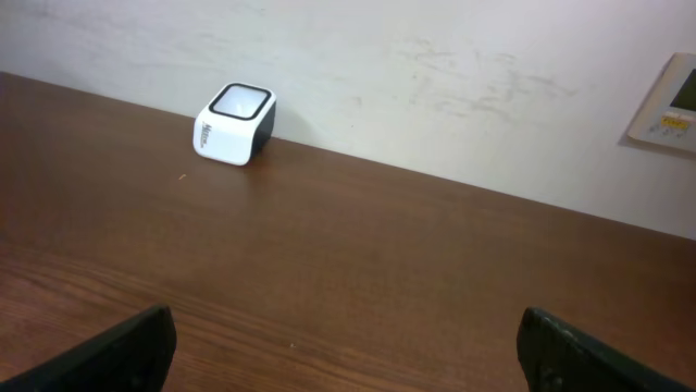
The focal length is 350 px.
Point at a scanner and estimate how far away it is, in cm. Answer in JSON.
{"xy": [235, 123], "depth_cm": 50.8}
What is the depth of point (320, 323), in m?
0.31
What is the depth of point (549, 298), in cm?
39.4
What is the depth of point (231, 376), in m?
0.25
